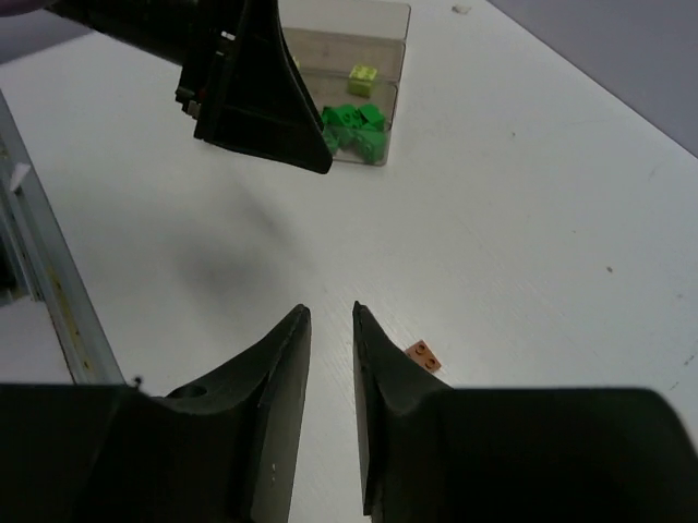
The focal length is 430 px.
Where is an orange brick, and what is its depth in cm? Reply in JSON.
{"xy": [425, 355], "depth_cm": 41.2}
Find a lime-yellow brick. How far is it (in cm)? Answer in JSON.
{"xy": [362, 80], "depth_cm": 56.3}
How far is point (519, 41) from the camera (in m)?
0.63
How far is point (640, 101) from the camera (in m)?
0.56
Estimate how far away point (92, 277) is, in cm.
45.5
